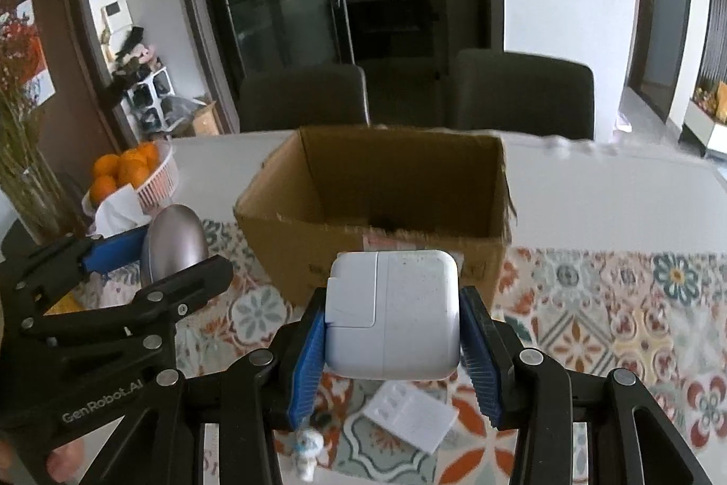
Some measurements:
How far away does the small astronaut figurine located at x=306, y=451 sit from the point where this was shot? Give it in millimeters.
It's 221mm away.
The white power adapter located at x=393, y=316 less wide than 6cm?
yep
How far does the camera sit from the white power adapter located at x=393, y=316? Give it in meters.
About 0.100m.
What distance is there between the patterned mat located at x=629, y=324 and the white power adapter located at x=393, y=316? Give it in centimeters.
Looks like 35.1cm.
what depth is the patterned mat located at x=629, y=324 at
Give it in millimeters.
It's roughly 294mm from the lens.
